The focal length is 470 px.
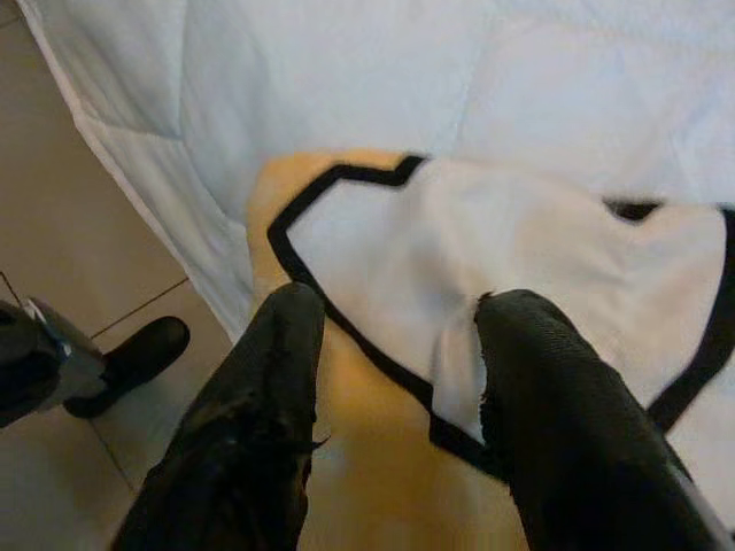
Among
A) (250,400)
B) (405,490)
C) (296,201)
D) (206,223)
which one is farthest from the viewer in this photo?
(206,223)

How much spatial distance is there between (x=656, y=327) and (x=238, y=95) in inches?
5.37

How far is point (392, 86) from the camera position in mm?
137

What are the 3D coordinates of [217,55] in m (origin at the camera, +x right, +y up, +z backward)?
(-0.049, 0.072, -0.152)

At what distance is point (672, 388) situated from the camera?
4.17 inches

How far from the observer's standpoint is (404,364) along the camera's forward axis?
0.11 meters

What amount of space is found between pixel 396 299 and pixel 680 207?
0.08 meters

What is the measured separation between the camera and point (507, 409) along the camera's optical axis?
0.08m

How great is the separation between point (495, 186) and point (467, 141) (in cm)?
1.6

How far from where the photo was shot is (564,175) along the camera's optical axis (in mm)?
125

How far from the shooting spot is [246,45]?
0.484ft

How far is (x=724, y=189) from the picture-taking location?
0.12 meters

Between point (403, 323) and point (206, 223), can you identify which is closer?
point (403, 323)

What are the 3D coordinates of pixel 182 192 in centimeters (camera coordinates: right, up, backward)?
(-7.1, 3.2, -18.0)

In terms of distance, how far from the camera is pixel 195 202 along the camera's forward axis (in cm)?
17.7

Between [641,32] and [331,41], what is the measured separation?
0.10 meters

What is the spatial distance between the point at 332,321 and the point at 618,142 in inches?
3.69

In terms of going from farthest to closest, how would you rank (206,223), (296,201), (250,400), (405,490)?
(206,223), (296,201), (405,490), (250,400)

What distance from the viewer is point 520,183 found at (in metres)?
0.13

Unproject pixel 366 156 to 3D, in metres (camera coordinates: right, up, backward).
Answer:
(0.000, 0.034, -0.132)

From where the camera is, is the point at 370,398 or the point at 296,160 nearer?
the point at 370,398

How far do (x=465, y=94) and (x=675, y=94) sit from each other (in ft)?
0.20
